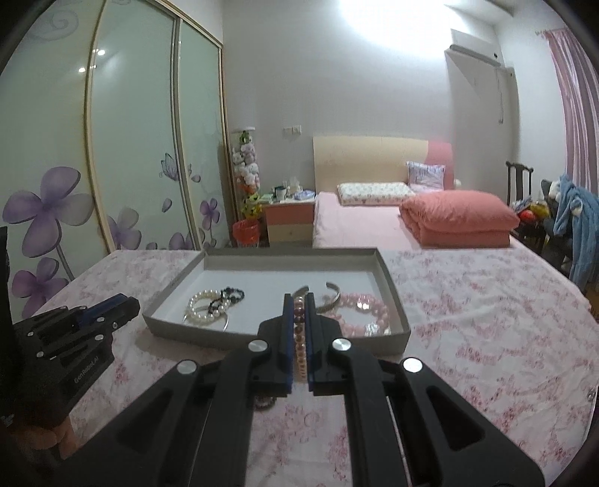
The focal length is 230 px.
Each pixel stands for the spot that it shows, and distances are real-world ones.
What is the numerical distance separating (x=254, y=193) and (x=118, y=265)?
1.82m

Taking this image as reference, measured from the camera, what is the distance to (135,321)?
273 millimetres

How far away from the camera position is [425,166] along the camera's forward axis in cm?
190.8

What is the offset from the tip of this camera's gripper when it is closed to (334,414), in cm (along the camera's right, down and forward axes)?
(3.1, 11.3, 3.2)

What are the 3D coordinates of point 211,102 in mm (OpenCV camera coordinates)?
(-813, -1335, 1747)

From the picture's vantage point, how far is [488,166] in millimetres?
1899

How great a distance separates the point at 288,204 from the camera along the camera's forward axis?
2015 mm

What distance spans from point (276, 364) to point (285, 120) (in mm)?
2335

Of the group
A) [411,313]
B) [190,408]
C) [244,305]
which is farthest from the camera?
[244,305]

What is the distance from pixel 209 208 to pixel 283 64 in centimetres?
162.4

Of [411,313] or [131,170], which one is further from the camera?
[131,170]

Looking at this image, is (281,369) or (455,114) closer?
(281,369)

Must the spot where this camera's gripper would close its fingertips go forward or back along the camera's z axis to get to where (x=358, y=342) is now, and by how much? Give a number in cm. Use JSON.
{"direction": "forward", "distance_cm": 7.8}

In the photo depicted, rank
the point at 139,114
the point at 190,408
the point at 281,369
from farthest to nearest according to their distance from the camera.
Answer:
the point at 139,114 > the point at 281,369 > the point at 190,408

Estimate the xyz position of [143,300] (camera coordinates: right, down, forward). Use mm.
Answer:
(-270, 97, 327)

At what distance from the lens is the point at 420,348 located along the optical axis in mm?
215

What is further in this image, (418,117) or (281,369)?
(418,117)

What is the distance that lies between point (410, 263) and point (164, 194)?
1.45 meters

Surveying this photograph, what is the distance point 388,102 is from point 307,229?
152.4 centimetres

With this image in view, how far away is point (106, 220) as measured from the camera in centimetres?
77.1

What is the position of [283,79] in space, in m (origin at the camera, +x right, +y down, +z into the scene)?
(-0.144, -1.640, 1.861)

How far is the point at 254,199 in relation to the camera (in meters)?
2.17

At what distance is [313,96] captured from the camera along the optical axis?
191.3cm

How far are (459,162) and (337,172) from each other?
1.42m

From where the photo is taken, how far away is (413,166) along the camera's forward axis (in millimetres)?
1920

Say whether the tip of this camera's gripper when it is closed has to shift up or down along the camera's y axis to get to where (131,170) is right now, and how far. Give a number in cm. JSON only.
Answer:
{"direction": "up", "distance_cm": 44.3}

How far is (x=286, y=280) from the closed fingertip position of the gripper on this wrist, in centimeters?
24.4
